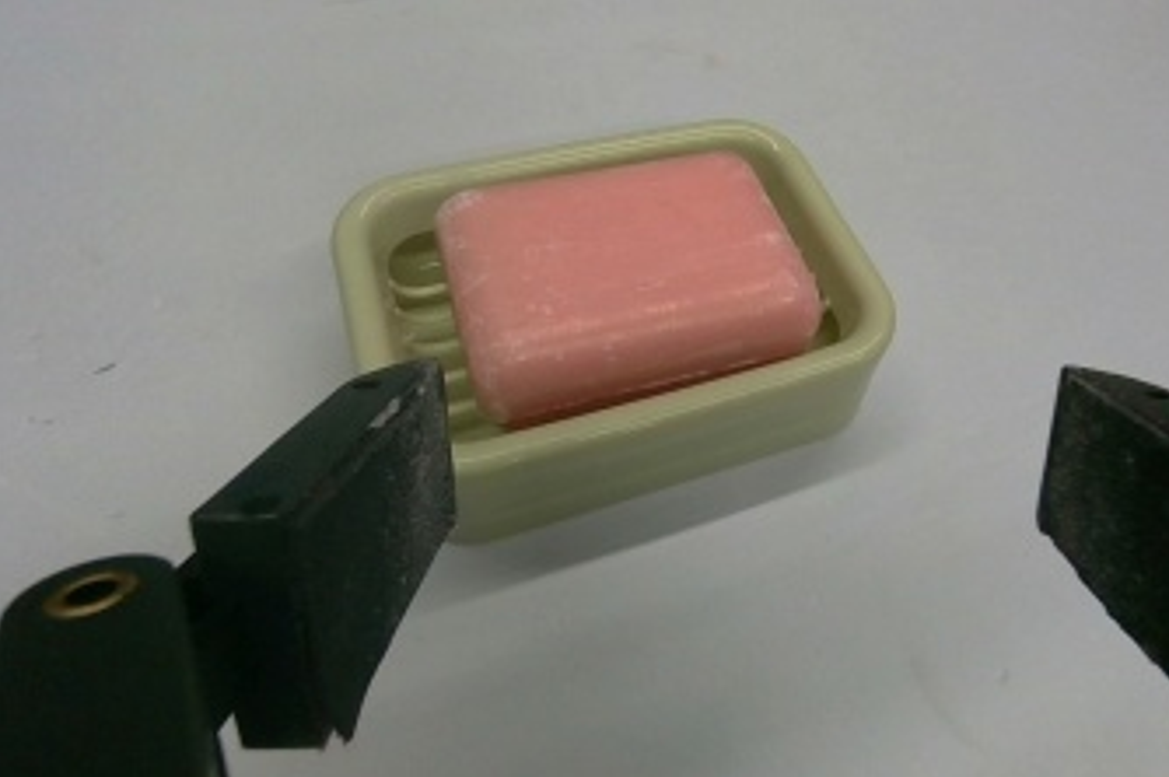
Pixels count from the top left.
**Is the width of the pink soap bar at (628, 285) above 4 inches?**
no

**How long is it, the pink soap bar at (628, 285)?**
2.9 inches

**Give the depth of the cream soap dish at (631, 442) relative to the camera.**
6.3 inches

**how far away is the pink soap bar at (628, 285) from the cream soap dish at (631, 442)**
1.3 inches

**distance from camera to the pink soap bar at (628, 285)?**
6.3 inches

